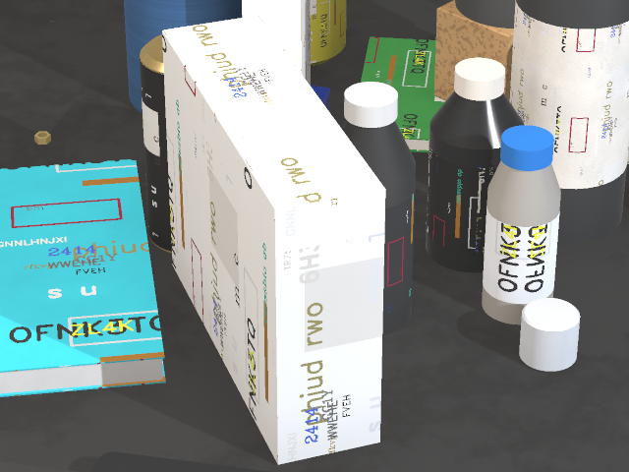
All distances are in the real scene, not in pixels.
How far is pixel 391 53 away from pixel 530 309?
0.361 metres

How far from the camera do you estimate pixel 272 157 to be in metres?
1.051

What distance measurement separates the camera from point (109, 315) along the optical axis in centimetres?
118.6

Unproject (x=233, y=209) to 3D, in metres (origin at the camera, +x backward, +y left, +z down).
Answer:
(-1.090, 0.043, -0.014)

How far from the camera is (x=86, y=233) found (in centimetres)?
126.0

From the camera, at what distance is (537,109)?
124.2cm

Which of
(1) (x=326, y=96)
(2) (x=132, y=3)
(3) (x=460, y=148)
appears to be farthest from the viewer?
(2) (x=132, y=3)

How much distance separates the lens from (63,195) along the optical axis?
1.298 meters

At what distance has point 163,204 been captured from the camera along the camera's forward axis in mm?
1250

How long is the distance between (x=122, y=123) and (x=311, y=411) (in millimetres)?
392

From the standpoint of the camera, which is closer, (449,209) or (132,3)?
(449,209)

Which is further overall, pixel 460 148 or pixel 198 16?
pixel 198 16

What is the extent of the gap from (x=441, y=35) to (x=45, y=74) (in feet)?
0.960

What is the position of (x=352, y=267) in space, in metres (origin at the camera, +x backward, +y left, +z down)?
(-1.045, -0.019, 0.016)

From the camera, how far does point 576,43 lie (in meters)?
1.208

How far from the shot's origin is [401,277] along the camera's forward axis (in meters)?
1.186

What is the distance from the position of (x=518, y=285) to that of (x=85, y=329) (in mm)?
253

